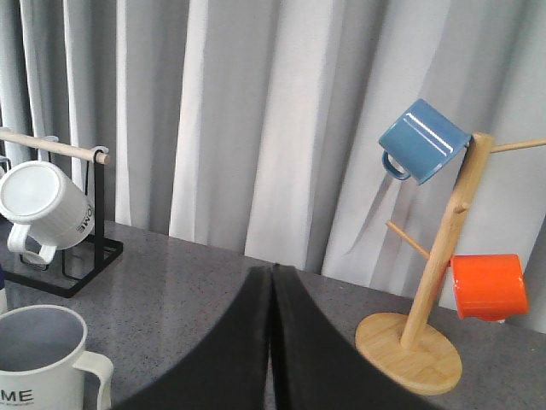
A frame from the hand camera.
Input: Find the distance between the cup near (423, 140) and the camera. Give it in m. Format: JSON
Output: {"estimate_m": 0.428}
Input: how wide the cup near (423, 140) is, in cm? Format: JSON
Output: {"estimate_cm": 6.6}
